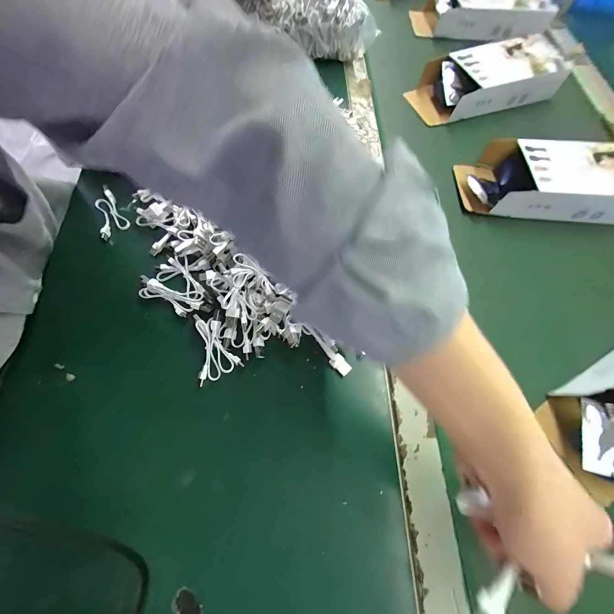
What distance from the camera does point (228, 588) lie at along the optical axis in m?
0.297

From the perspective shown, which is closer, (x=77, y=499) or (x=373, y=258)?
(x=373, y=258)

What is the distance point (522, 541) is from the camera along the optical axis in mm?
155

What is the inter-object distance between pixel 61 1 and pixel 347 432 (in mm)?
418

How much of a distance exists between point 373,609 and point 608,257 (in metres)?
0.493

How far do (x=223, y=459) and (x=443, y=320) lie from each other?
33.4cm

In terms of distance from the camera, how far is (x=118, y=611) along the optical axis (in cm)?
25.7

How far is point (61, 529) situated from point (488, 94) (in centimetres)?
76.6

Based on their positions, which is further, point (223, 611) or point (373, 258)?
point (223, 611)

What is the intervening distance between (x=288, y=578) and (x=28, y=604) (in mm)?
230

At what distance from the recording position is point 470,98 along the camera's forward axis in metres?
0.457

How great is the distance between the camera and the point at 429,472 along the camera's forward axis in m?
0.275

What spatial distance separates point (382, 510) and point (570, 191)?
0.458 metres

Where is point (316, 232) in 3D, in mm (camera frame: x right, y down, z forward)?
(5, -38, 146)

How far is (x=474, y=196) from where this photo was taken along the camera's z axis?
15.69 inches

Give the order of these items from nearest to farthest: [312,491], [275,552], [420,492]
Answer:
1. [420,492]
2. [275,552]
3. [312,491]

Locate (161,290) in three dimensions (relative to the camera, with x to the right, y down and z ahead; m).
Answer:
(-0.163, -0.019, 0.325)

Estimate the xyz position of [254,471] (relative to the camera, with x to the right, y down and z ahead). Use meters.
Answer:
(-0.067, 0.208, 0.365)

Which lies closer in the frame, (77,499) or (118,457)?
(77,499)

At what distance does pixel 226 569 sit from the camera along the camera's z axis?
30.7 cm

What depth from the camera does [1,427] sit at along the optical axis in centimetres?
29.2

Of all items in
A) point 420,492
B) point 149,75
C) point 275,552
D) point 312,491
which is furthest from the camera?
point 312,491

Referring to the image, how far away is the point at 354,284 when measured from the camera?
0.141 m
